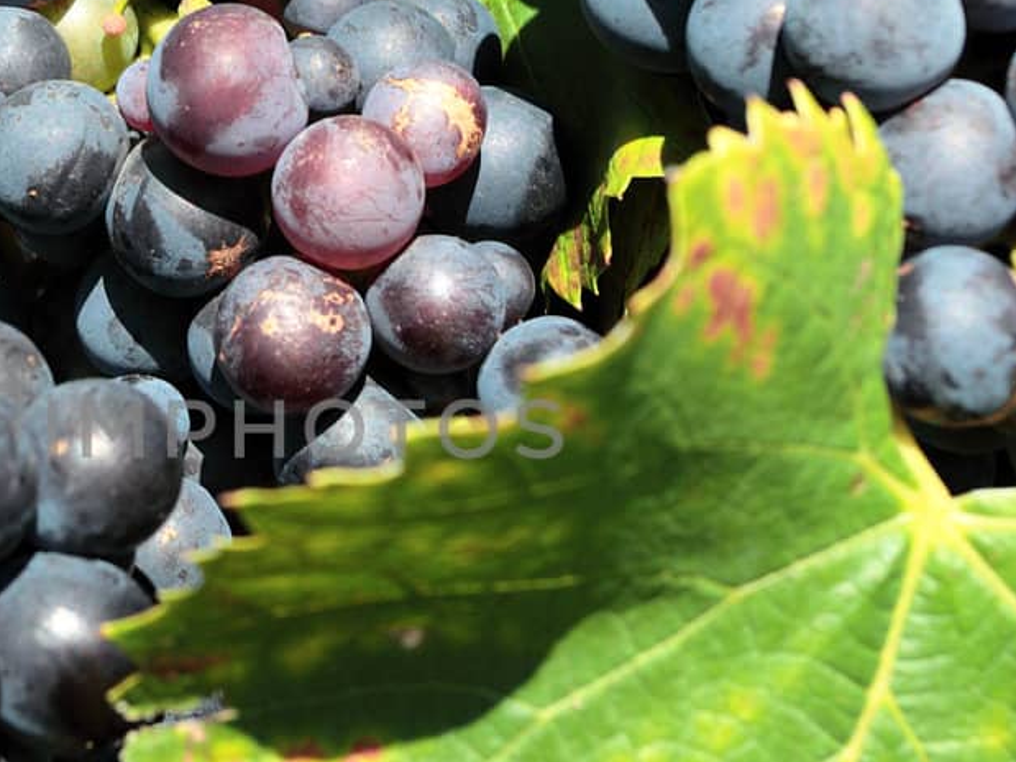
From the camera's viewpoint, the closer of the surface at (45, 263) and the blue grape at (61, 647) is the blue grape at (61, 647).
The z-distance from the camera to the surface at (288, 565) is 0.290 m.
The camera is separated from the surface at (288, 723) by 0.298 m.
From the lens, the surface at (452, 700) is about 0.298 m away.
The segment joining the blue grape at (61, 647) and the surface at (45, 263) has a length of 0.057 m.
